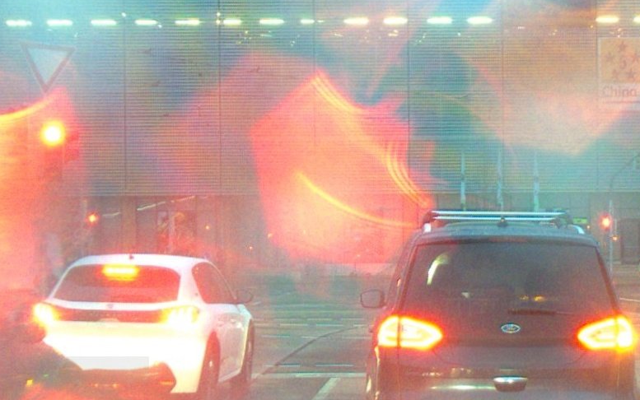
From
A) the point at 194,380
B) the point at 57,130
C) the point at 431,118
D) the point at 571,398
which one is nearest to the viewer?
the point at 571,398

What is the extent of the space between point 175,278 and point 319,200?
211 feet

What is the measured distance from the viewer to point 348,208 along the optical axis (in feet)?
253

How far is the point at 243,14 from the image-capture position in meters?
77.3

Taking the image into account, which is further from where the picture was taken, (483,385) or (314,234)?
(314,234)

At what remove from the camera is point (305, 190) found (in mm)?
76694

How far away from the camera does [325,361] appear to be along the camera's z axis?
8.20 metres

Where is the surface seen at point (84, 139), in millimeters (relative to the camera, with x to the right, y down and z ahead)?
(-3543, -870, 21046)

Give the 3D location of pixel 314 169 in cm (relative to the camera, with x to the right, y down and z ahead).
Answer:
(-31, -169, 7666)

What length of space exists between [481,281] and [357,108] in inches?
2699

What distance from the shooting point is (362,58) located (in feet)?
251

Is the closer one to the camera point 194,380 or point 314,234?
point 194,380

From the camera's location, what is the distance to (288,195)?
7682 cm

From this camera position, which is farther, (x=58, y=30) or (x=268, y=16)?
(x=268, y=16)

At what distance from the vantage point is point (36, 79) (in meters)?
20.8

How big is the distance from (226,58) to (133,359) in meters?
66.0

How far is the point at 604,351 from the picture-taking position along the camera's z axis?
8095 millimetres

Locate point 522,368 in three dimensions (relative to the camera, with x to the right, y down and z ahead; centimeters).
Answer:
(124, 99, 809)

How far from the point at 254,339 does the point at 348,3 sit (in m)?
62.9

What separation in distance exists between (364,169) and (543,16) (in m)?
55.1

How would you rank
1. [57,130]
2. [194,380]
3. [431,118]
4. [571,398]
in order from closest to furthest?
[571,398] → [194,380] → [57,130] → [431,118]

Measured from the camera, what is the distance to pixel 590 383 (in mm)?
8089

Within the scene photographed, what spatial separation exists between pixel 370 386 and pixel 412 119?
68.4m
